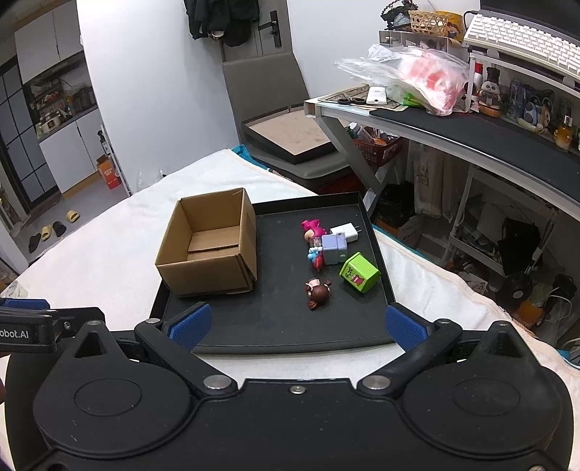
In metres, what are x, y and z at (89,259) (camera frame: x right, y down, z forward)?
(-0.559, 0.052, 0.566)

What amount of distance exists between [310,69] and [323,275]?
0.975 meters

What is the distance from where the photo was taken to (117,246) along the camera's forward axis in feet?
1.925

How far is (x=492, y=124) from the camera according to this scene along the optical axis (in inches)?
15.81

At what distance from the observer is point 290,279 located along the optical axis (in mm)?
453

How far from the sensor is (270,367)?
340 mm

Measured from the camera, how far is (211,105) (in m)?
1.585

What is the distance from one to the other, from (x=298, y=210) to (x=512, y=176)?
16.75 inches

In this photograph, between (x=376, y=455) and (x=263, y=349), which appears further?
(x=263, y=349)

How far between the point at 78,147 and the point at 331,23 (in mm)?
2481

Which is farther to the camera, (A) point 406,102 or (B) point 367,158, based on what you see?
(B) point 367,158

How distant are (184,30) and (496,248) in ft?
6.254

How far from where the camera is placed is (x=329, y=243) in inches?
17.75

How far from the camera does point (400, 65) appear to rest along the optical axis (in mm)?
421

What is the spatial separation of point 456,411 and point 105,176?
2.460m

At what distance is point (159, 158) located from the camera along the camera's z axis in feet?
5.020

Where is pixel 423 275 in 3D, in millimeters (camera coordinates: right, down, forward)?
(211, 59, 417)

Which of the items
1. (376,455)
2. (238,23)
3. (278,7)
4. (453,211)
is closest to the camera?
(376,455)

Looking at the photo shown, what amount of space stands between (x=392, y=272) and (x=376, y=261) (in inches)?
1.45

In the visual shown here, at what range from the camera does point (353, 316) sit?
38.9cm

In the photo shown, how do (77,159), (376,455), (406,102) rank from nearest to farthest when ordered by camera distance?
(376,455), (406,102), (77,159)

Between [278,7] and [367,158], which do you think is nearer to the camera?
[367,158]

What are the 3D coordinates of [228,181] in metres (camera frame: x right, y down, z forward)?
(-0.198, -0.165, 0.738)
